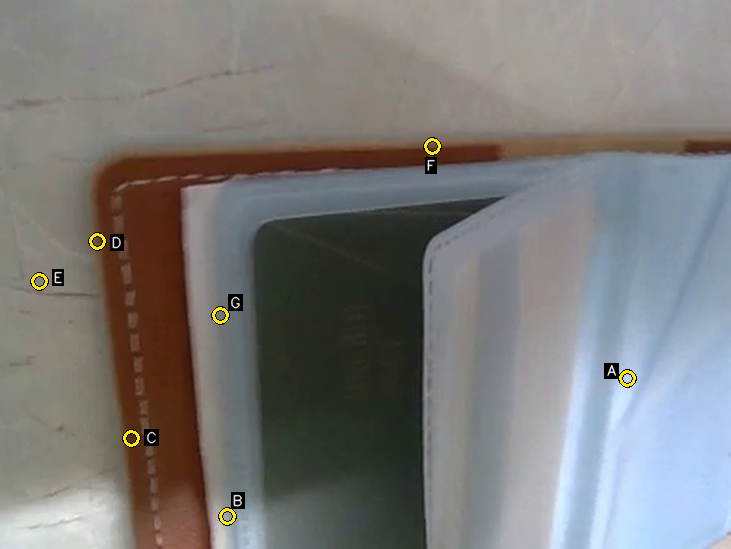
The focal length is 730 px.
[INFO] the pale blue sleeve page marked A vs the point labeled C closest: the point labeled C
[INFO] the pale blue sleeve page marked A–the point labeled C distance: 94 millimeters
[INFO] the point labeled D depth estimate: 94 millimeters
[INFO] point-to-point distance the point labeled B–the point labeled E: 45 millimeters
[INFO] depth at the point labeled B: 112 millimeters
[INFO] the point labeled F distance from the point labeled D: 49 millimeters
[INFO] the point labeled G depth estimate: 102 millimeters
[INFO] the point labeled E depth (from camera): 92 millimeters
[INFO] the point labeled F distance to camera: 112 millimeters
